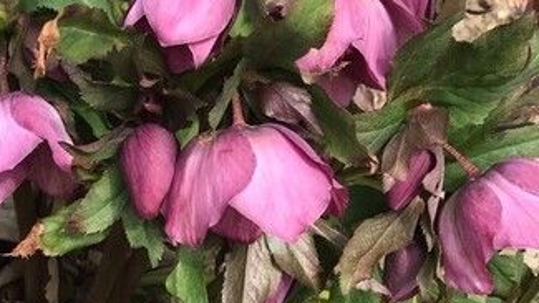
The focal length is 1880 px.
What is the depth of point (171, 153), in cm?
64.1
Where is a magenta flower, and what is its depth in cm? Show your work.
Location: (249, 186)
Edges: (169, 196), (334, 177)
Size in pixels = sqrt((334 - 169)^2 + (196 - 177)^2) = 166 px
Physical size ≈ 5.4 cm
Distance from the camera = focal length * physical size / size in pixels = 1880 * 5.4 / 166 = 61.2 cm
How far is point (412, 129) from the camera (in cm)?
64.8
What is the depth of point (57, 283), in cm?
84.6
